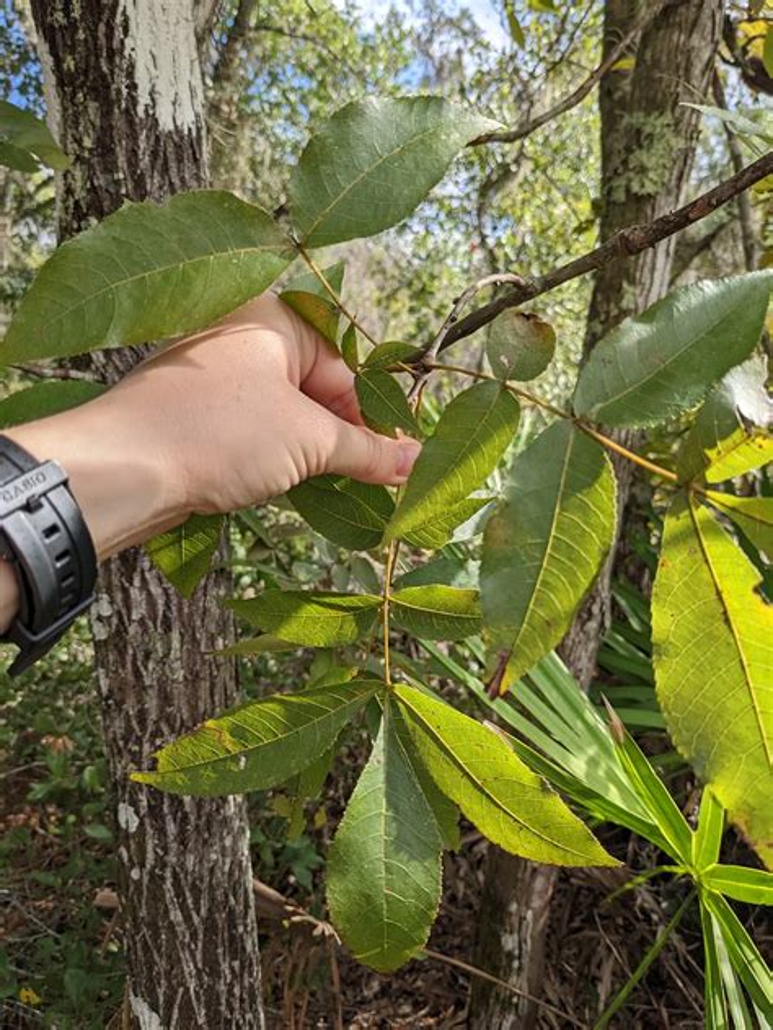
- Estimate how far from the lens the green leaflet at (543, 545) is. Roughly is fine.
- 45 cm
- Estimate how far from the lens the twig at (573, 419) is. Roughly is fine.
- 48 cm
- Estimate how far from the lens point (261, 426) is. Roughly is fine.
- 60 cm
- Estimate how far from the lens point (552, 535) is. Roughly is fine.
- 46 cm
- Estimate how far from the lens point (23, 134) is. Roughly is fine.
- 67 cm
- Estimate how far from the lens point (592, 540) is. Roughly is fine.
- 45 cm
